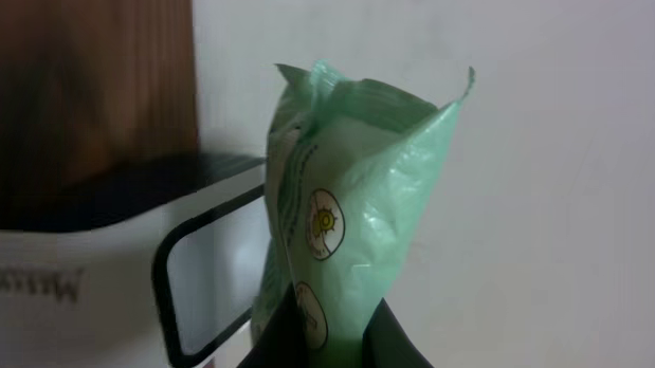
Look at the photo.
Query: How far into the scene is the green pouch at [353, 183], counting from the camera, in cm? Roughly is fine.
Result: 7 centimeters
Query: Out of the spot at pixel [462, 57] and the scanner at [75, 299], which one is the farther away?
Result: The spot at pixel [462, 57]
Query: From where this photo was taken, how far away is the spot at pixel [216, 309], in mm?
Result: 160 millimeters
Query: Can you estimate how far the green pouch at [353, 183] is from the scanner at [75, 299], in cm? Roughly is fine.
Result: 11 centimeters
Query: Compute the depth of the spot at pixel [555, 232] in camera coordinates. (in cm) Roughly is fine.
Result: 22 centimeters
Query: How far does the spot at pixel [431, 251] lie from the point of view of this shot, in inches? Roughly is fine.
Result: 10 inches
